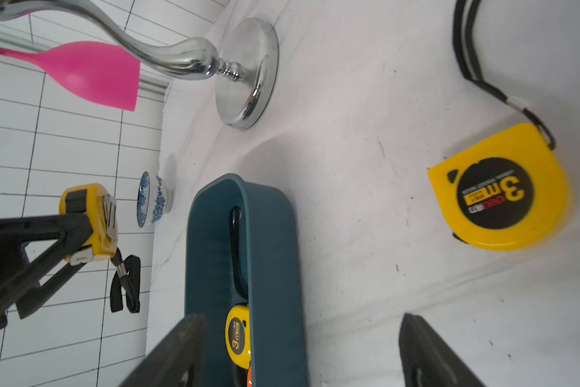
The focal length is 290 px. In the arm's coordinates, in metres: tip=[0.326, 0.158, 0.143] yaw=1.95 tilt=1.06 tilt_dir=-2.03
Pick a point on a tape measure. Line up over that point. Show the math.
Tape measure: at (501, 186)
Where the gripper would land: (464, 292)
Error right in the picture ≈ 0.035 m
Error up in the picture ≈ 0.054 m
Picture right, in the arm's axes = (cos(yaw), sin(yaw)) = (cos(1.95), sin(1.95)) = (-0.370, 0.929)
Picture up, in the arm's axes = (-sin(yaw), cos(yaw)) = (-0.929, -0.370)
Move = error right × picture right + error up × picture up = 0.035 × (-0.370, 0.929) + 0.054 × (-0.929, -0.370) = (-0.063, 0.013) m
New position = tip + move = (0.326, 0.158) + (-0.063, 0.013) = (0.263, 0.171) m
Distance to move = √((-0.063)² + 0.013²) = 0.064 m
Lined up already (within 0.02 m)? 0.064 ≥ 0.02, so no
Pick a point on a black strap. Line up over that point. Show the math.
Black strap: at (462, 30)
Where the gripper would land: (464, 292)
Error right in the picture ≈ 0.021 m
Error up in the picture ≈ 0.157 m
Picture right, in the arm's axes = (cos(yaw), sin(yaw)) = (cos(1.95), sin(1.95)) = (-0.370, 0.929)
Picture up, in the arm's axes = (-sin(yaw), cos(yaw)) = (-0.929, -0.370)
Move = error right × picture right + error up × picture up = 0.021 × (-0.370, 0.929) + 0.157 × (-0.929, -0.370) = (-0.154, -0.039) m
New position = tip + move = (0.326, 0.158) + (-0.154, -0.039) = (0.172, 0.119) m
Distance to move = √((-0.154)² + (-0.039)²) = 0.159 m
Lined up already (within 0.02 m)? 0.159 ≥ 0.02, so no
